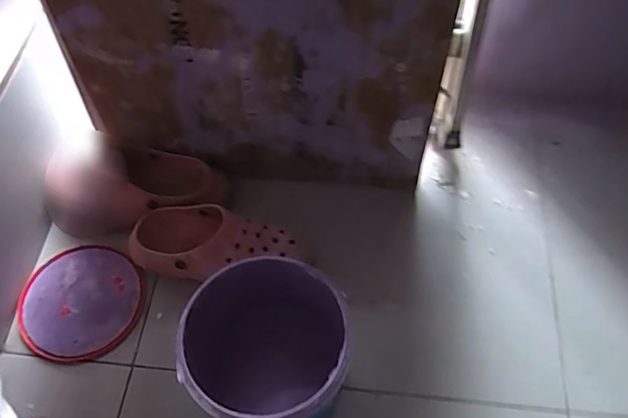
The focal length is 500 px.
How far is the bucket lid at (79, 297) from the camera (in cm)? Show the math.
Edge pixels: (17, 302), (144, 302)
Real size ≈ 18.5 cm
Size in the image = 144 - 17 = 127 px
Depth = focal length · real size / size in the image = 500 · 18.5 / 127 = 72.8 cm
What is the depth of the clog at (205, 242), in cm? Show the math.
Edge pixels: (128, 249), (296, 238)
Real size ≈ 23.8 cm
Size in the image = √((296 - 128)² + (249 - 238)²) = 168 px
Depth = focal length · real size / size in the image = 500 · 23.8 / 168 = 70.8 cm
